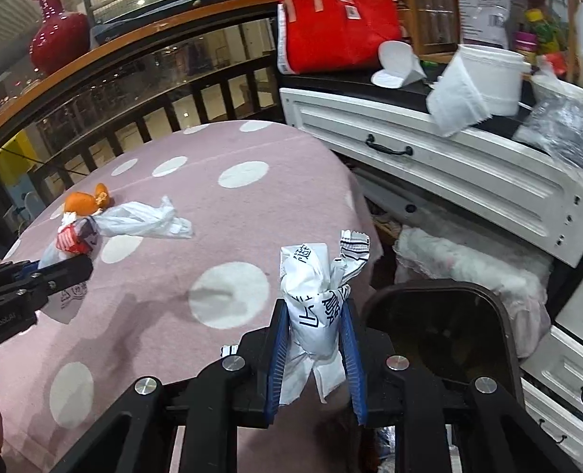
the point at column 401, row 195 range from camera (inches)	28
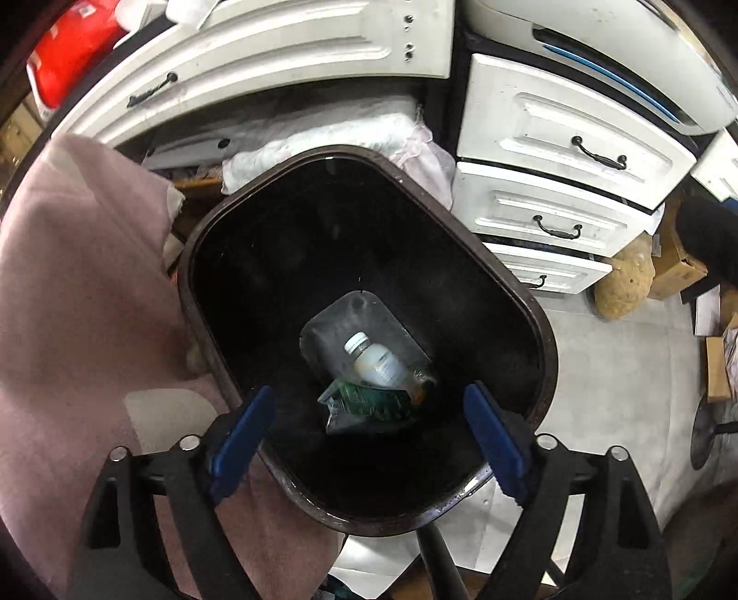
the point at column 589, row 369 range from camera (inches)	24
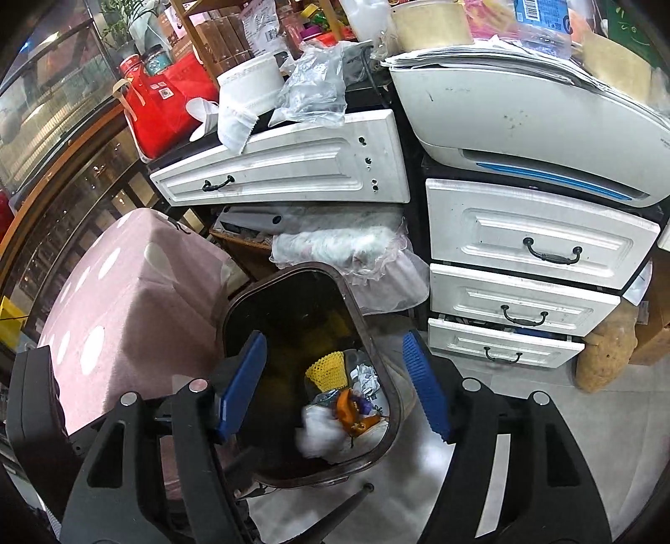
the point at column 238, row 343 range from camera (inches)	15
